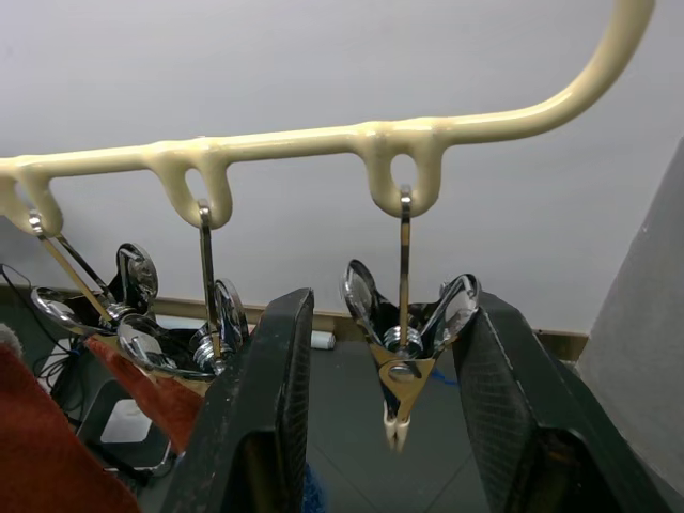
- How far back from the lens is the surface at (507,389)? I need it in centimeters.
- 6.8 centimeters
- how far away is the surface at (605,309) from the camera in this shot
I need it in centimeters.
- 89.6 centimeters
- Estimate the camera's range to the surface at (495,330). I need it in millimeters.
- 76 millimeters
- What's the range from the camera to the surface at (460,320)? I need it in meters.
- 0.087 meters
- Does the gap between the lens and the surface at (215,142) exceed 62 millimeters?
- yep
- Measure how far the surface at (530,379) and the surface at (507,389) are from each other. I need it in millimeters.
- 4 millimeters
